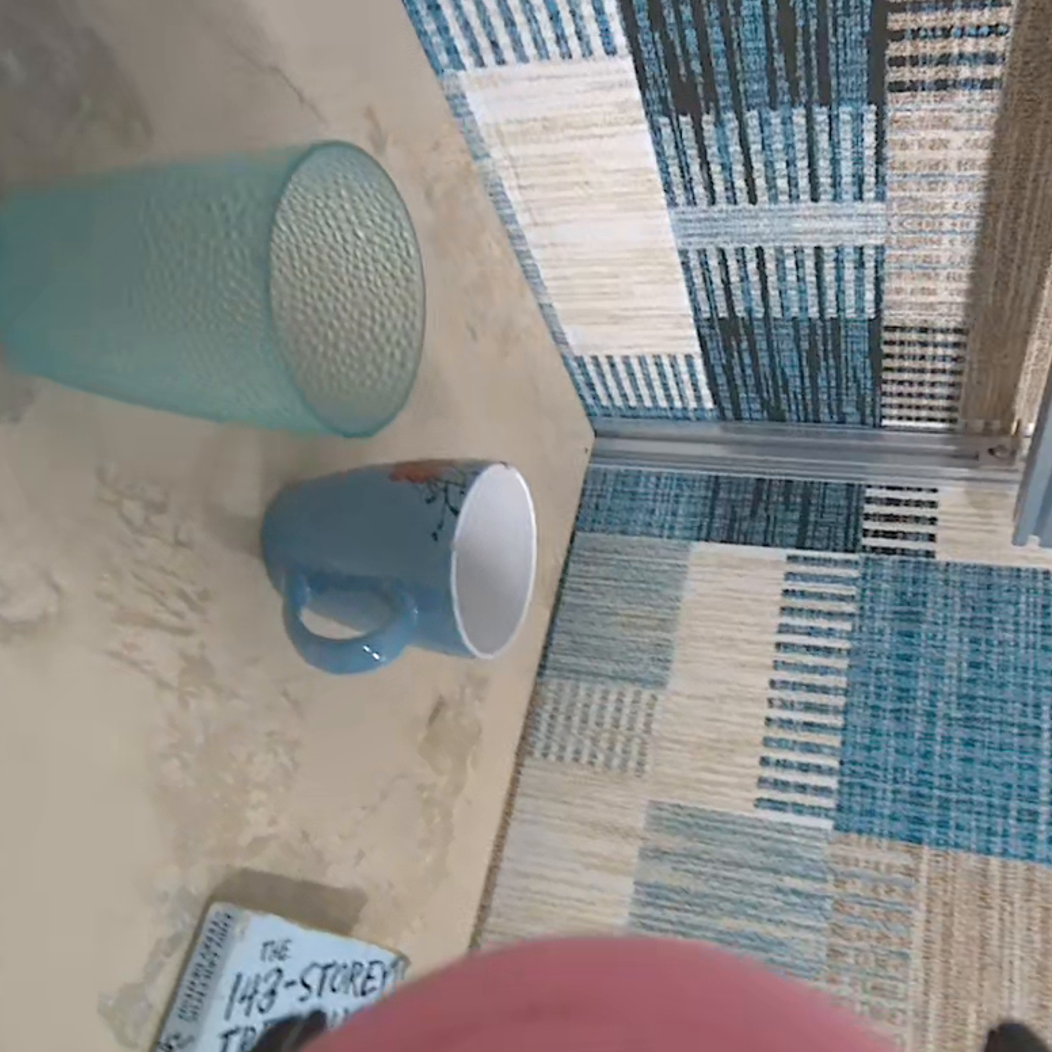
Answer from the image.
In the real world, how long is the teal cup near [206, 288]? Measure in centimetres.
13 cm
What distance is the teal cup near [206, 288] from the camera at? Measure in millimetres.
239 mm
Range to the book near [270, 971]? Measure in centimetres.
40 cm
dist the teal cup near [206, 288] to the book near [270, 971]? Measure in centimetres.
29 cm
